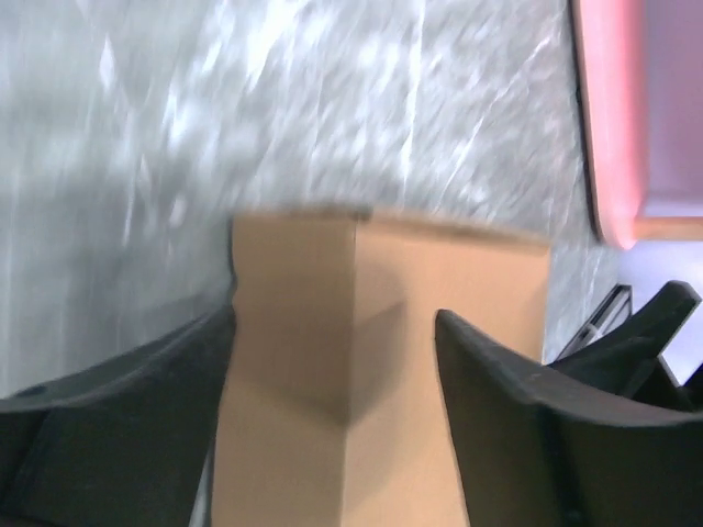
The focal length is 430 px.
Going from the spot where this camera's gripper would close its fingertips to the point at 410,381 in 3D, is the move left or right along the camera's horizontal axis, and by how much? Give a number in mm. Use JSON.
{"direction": "right", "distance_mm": 30}

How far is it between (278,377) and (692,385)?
0.250 meters

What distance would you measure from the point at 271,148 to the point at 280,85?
0.101 feet

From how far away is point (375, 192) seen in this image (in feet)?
0.820

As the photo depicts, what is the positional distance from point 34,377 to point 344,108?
0.181 meters

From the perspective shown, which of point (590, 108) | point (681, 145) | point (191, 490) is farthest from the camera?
point (681, 145)

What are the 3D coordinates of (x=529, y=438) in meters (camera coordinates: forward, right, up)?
(0.068, 0.029, -0.027)

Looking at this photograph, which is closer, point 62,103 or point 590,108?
point 62,103

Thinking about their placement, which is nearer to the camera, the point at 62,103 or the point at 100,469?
the point at 100,469

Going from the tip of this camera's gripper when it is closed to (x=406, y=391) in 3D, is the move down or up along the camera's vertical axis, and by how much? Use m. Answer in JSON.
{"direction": "down", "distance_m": 0.032}

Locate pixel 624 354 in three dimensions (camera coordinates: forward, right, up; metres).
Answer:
(0.269, 0.173, -0.055)

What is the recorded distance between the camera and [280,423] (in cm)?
16.1

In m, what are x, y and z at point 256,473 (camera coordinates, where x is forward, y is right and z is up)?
(0.169, -0.037, -0.082)

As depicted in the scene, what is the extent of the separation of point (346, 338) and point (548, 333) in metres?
0.373

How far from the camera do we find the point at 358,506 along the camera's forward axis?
6.10 inches

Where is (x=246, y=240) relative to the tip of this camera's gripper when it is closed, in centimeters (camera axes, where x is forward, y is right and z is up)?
(2.3, -3.5, 2.8)

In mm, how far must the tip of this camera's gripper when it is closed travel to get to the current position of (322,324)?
5

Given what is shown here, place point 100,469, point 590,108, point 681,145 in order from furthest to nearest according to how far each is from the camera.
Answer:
1. point 681,145
2. point 590,108
3. point 100,469

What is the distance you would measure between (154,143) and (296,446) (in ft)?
0.413

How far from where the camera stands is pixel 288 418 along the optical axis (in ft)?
0.522

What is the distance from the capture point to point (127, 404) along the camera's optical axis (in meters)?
0.077

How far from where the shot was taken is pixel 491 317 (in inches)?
8.51

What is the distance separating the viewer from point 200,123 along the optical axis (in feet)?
0.575

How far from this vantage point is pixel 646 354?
0.877 feet

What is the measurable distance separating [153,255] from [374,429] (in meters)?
0.107

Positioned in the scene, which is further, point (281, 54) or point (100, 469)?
point (281, 54)

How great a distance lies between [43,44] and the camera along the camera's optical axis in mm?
137
